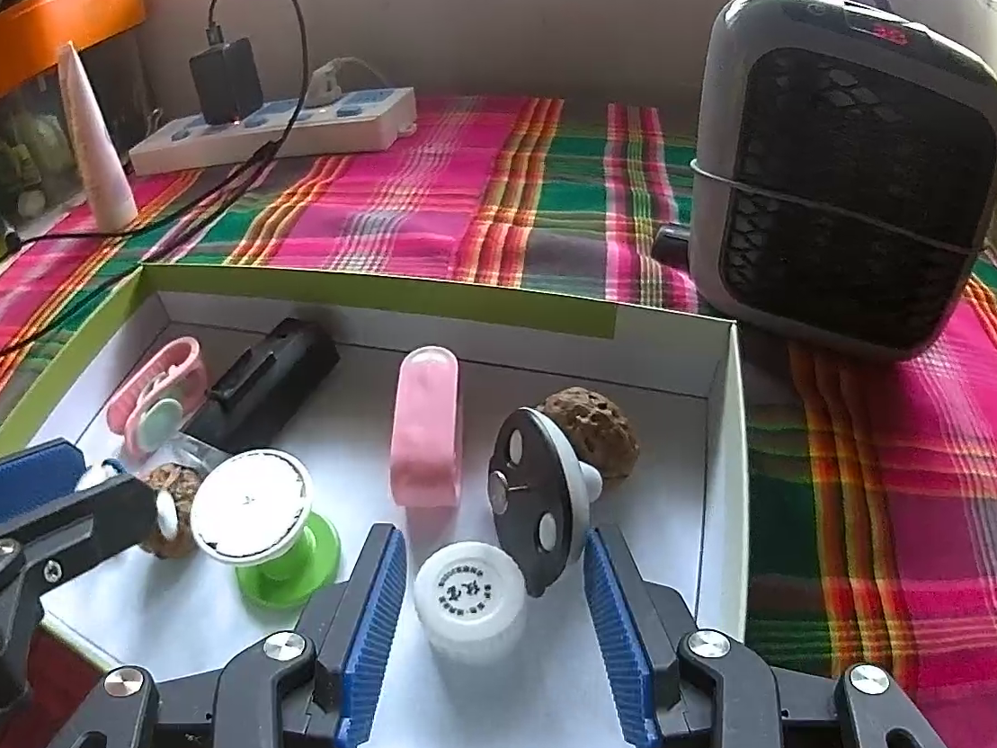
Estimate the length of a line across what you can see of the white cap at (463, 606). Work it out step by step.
Actual size ~ 2.6 cm
Edge pixels: (421, 622), (524, 584)
Size in pixels = sqrt((524 - 421)**2 + (622 - 584)**2) = 110 px
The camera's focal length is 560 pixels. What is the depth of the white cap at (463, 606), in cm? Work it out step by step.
Distance from the camera = focal length * actual size / size in pixels = 560 * 2.6 / 110 = 13.2 cm
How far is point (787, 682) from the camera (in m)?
0.07
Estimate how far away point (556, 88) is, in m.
0.45
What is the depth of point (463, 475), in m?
0.17
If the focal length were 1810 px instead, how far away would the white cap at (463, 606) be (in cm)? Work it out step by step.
Distance from the camera = focal length * actual size / size in pixels = 1810 * 2.6 / 110 = 42.8 cm
